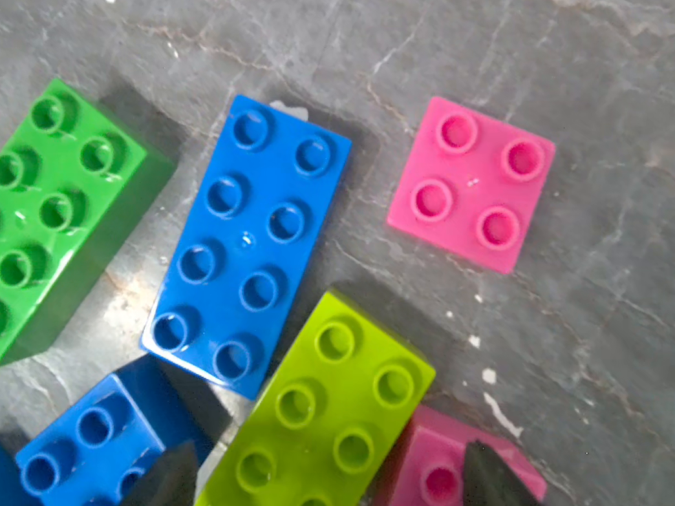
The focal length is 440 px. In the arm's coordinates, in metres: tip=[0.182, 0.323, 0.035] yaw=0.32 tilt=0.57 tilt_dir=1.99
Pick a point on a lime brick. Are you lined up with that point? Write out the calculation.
Lime brick: pixel (308, 422)
Spot straight below the gripper: (336, 453)
Gap right in the image ~ -0.006 m
Gap up in the image ~ 0.007 m
Image right, in the arm's axes = (cos(yaw), sin(yaw)) = (cos(0.32), sin(0.32)) = (0.949, 0.315)
Image up, in the arm's axes = (-sin(yaw), cos(yaw)) = (-0.315, 0.949)
Move = gap right * image right + gap up * image up = -0.006 * (0.949, 0.315) + 0.007 * (-0.315, 0.949) = (-0.008, 0.005) m
Target = tip + move = (0.182, 0.323) + (-0.008, 0.005) = (0.174, 0.328) m
Length of the move = sqrt((-0.008)**2 + 0.005**2) = 0.009 m
Lined up (within 0.02 m)? 0.009 < 0.02, so yes
